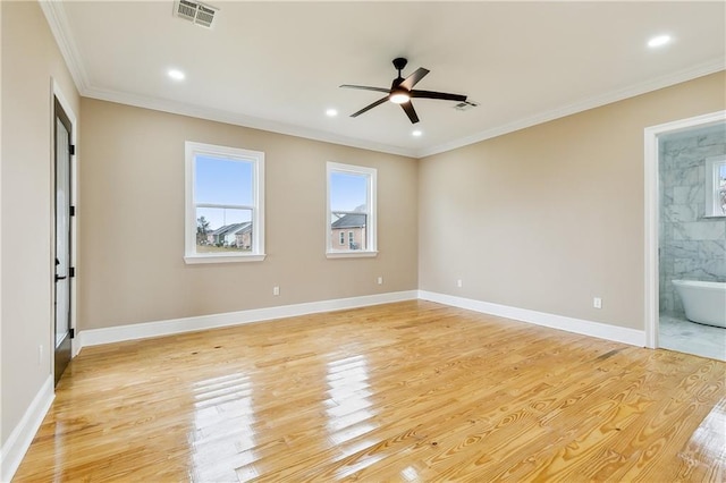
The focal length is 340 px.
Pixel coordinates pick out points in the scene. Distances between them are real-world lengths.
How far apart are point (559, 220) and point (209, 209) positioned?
4.76 meters

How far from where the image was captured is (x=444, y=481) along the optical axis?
5.56 ft

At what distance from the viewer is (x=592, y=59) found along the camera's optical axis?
3.22m

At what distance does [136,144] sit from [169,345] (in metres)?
2.44

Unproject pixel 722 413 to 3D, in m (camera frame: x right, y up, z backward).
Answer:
(2.49, -1.19, -2.34)

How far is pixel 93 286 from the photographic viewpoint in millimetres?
3887

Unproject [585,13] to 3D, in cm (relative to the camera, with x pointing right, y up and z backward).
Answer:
(169, 173, -256)

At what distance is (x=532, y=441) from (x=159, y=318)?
4.21 meters

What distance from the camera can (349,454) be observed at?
191 centimetres

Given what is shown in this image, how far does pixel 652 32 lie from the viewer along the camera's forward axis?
110 inches

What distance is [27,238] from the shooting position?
2.11 meters

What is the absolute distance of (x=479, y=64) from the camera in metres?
3.33

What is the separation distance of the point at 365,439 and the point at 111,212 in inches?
153

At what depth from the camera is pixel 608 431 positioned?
2137mm

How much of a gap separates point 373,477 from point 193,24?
11.2 ft

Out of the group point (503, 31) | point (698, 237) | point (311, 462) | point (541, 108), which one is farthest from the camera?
point (698, 237)

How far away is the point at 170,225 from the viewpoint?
4.33m

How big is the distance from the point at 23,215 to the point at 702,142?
8.08 meters

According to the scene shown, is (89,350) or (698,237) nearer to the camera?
(89,350)

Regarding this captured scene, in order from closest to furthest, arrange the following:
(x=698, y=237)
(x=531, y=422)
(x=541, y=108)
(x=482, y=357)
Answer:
(x=531, y=422) → (x=482, y=357) → (x=541, y=108) → (x=698, y=237)

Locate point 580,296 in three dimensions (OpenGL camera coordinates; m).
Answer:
(2.78, -0.70, -4.32)

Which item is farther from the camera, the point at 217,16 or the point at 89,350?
the point at 89,350

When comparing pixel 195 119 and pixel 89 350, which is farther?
pixel 195 119
